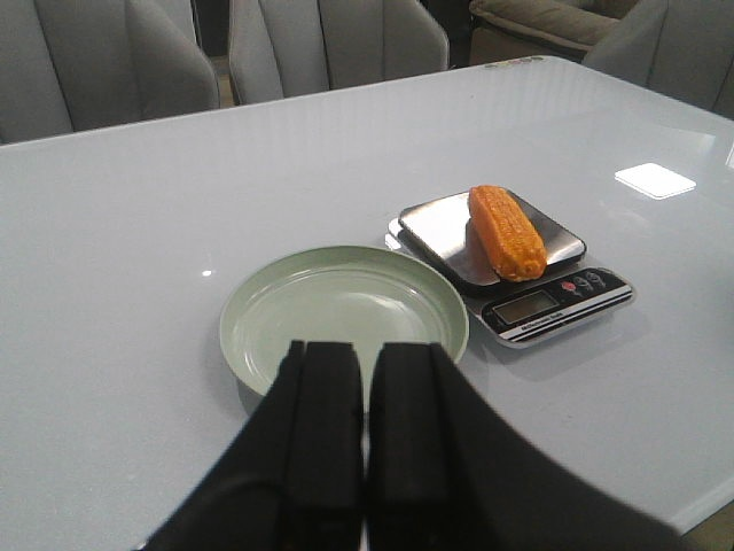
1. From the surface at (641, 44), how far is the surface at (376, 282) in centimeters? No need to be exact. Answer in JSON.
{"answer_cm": 88}
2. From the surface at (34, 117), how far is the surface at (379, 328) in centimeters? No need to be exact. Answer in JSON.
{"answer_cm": 90}
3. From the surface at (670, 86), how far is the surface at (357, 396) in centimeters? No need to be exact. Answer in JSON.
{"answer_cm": 126}
